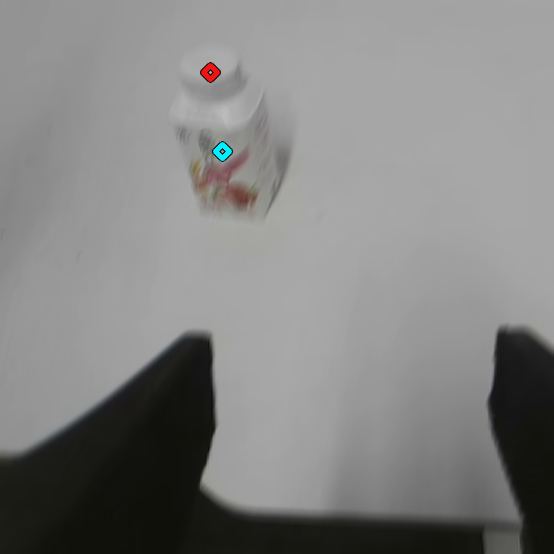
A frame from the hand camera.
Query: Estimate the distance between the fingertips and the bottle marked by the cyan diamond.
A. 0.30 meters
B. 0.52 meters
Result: A. 0.30 meters
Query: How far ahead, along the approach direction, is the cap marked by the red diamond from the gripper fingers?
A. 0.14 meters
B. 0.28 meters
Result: B. 0.28 meters
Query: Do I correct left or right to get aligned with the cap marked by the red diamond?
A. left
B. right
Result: A. left
